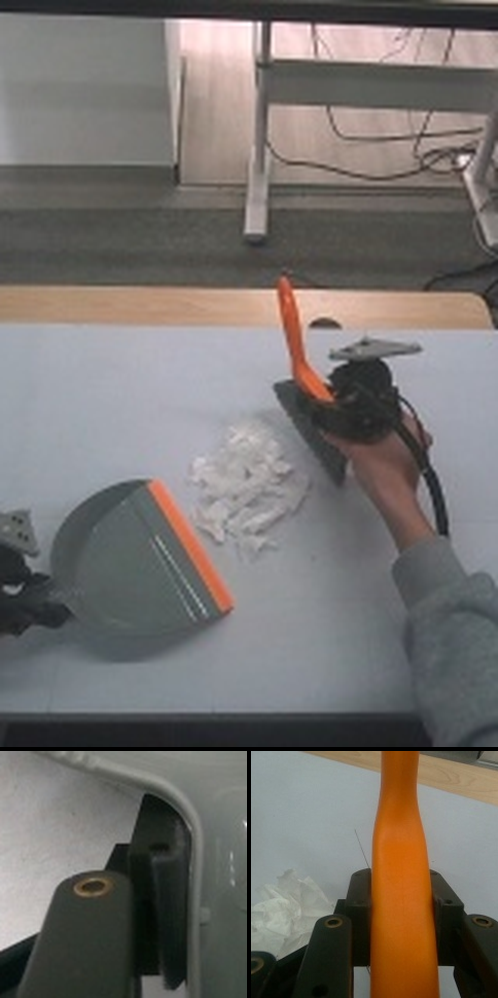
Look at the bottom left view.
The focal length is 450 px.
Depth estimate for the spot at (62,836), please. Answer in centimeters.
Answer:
around 11.7 centimeters
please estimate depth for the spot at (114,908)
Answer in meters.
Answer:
around 0.076 meters
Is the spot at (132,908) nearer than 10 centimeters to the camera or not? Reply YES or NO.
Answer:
YES
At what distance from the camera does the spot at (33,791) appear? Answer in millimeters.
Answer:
around 119 millimeters
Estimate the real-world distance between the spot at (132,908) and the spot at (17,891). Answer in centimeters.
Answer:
around 4.6 centimeters
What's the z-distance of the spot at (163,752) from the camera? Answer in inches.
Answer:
around 4.5 inches
